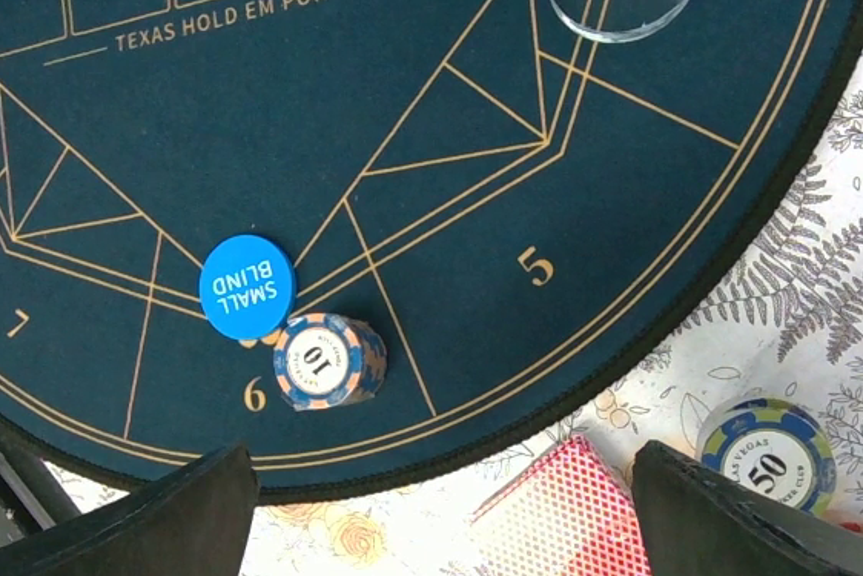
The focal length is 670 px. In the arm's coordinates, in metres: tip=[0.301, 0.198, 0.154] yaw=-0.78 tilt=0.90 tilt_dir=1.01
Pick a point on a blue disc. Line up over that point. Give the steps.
Blue disc: at (246, 278)
Going straight down, the gripper lands at: (533, 413)
Offset right in the image ≈ -0.135 m
Offset up in the image ≈ 0.063 m
Image right, in the arm's axes = (cos(yaw), sin(yaw)) = (cos(-0.78), sin(-0.78)) = (0.711, -0.703)
Image up, in the arm's axes = (-sin(yaw), cos(yaw)) = (0.703, 0.711)
Move = offset right × image right + offset up × image up = -0.135 × (0.711, -0.703) + 0.063 × (0.703, 0.711) = (-0.052, 0.140) m
New position = tip + move = (0.301, 0.198) + (-0.052, 0.140) = (0.249, 0.338) m
Length of the move = √((-0.052)² + 0.140²) = 0.149 m
Lined up before the move (within 0.02 m)? 0.149 ≥ 0.02, so no
